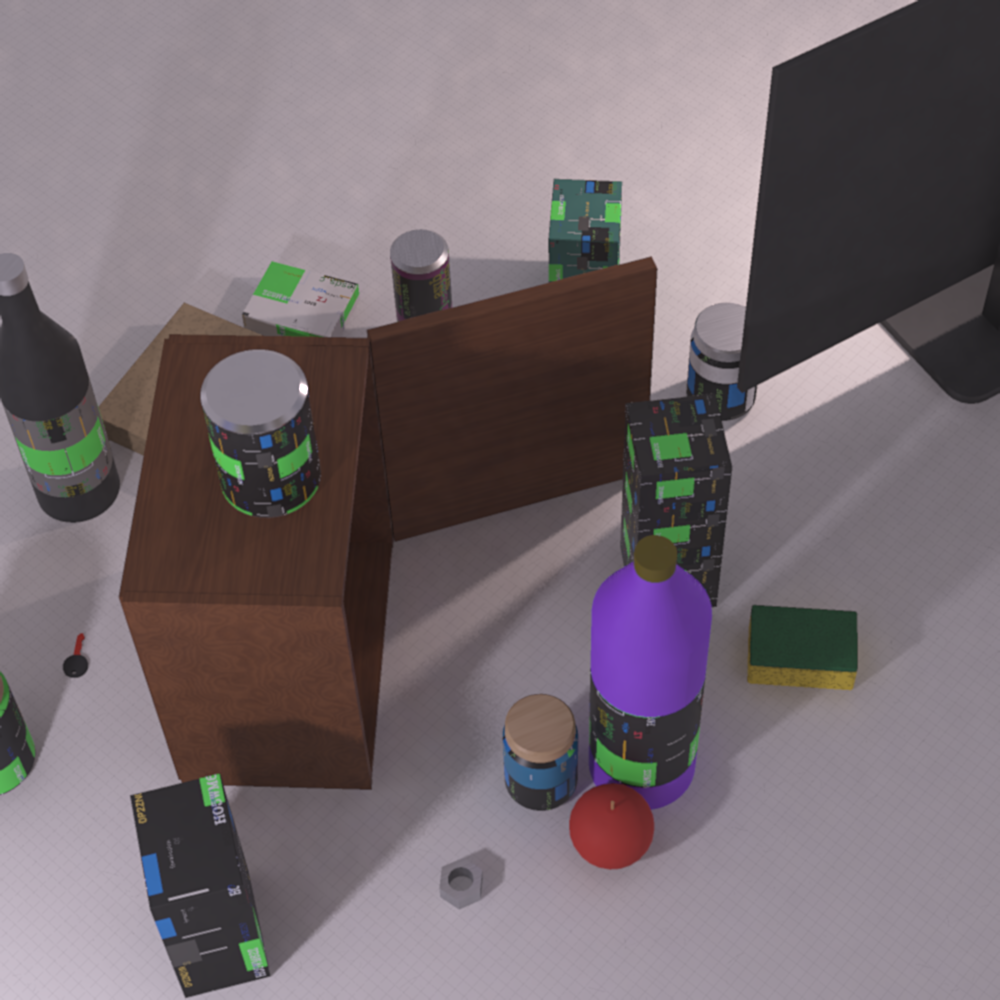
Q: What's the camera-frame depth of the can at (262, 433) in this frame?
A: 1.42 m
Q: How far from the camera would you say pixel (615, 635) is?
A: 1.48 m
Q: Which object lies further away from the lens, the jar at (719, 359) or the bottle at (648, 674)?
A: the jar
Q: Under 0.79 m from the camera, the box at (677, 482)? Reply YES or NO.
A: NO
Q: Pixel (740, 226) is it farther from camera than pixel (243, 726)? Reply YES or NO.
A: YES
